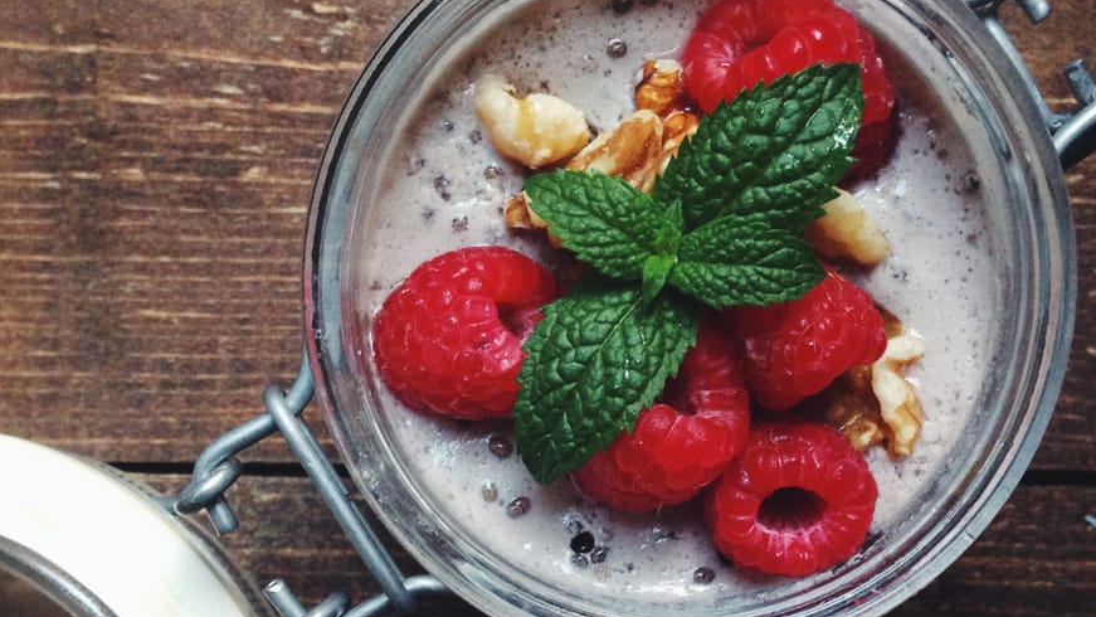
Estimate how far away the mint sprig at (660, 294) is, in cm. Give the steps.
Edge pixels: (858, 67), (537, 480)
Actual size ≈ 6.1 cm
Apparent size = √((858 - 537)² + (480 - 67)²) = 523 px
Focal length ≈ 1880 px
Distance = focal length · actual size / apparent size = 1880 · 6.1 / 523 = 21.9 cm
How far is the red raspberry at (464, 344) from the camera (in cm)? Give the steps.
Edge pixels: (383, 301), (552, 300)
Actual size ≈ 2.0 cm
Apparent size = √((552 - 383)² + (301 - 300)²) = 169 px
Distance = focal length · actual size / apparent size = 1880 · 2.0 / 169 = 22.2 cm
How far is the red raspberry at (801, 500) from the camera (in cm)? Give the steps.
Edge pixels: (706, 499), (877, 499)
Actual size ≈ 2.1 cm
Apparent size = 877 - 706 = 171 px
Distance = focal length · actual size / apparent size = 1880 · 2.1 / 171 = 23.1 cm
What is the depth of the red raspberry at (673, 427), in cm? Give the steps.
Edge pixels: (734, 338), (597, 502)
Actual size ≈ 2.5 cm
Apparent size = √((734 - 597)² + (502 - 338)²) = 214 px
Distance = focal length · actual size / apparent size = 1880 · 2.5 / 214 = 22.0 cm
